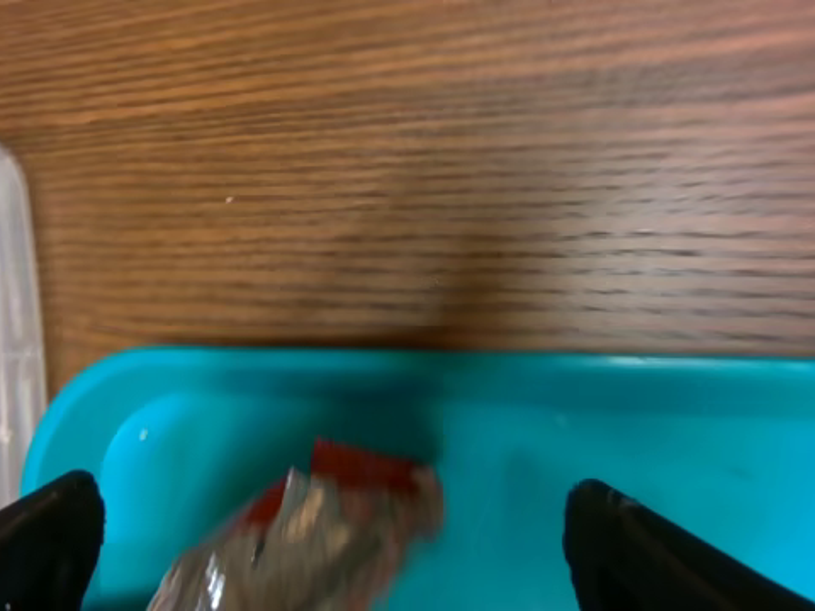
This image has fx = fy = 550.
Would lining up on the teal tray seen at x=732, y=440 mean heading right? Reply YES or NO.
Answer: YES
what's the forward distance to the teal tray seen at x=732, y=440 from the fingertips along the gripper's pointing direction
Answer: 0.8 inches
